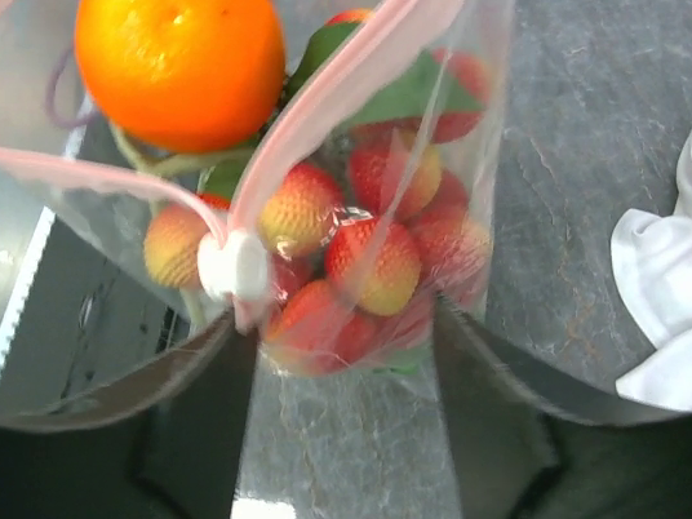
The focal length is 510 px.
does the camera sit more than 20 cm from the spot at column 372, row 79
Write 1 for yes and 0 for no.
0
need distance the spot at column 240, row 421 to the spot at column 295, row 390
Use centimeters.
26.5 cm or so.
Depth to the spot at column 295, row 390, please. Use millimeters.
Close to 384 mm.
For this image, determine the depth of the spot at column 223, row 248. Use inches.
Estimated at 4.2 in.
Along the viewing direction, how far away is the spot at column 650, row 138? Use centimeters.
Estimated at 44.7 cm.
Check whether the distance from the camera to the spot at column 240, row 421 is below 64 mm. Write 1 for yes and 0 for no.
0
